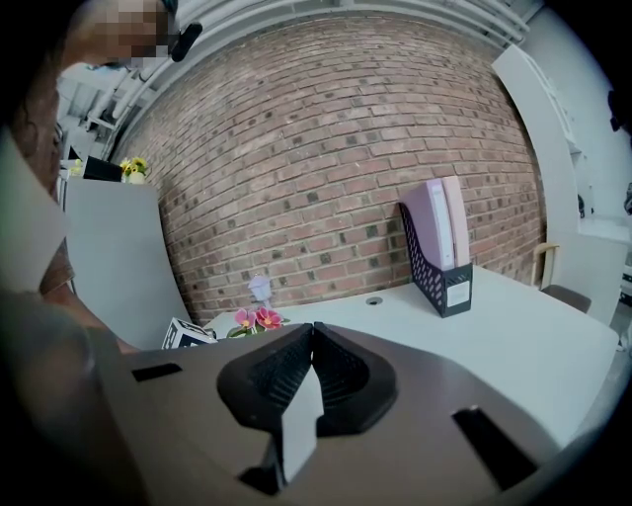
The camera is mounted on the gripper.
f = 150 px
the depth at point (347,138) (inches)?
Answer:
19.1 in or so.
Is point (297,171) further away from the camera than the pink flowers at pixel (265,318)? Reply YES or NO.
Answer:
YES
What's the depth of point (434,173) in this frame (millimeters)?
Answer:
That's 464 mm.
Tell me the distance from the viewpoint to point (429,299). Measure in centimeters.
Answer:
Approximately 38.2 cm.
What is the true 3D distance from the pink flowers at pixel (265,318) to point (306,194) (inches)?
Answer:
~17.4 in
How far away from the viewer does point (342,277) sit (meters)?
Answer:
The depth is 0.573 m.
